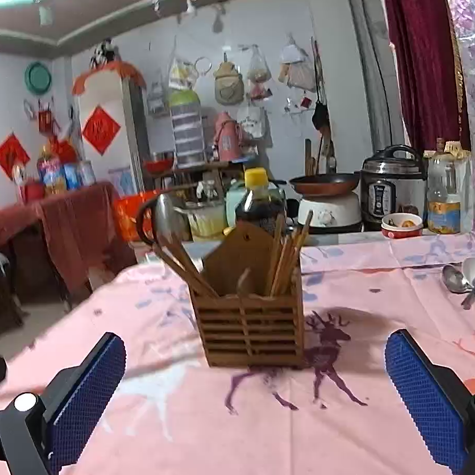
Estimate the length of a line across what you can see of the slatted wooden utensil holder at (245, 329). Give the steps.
Actual size ≈ 20.6 cm
Opposite edges: (244, 223), (248, 365)
Apparent size = √((248 − 244)² + (365 − 223)²) = 142 px
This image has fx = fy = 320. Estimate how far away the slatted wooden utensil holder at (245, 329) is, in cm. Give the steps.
Depth = focal length × actual size ÷ apparent size = 320 × 20.6 ÷ 142 = 46.4 cm
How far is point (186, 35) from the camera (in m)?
2.391
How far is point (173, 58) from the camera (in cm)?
248.1
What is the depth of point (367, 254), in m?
0.763
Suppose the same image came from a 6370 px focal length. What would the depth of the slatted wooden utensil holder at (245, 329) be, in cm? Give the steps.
Depth = focal length × actual size ÷ apparent size = 6370 × 20.6 ÷ 142 = 924.1 cm
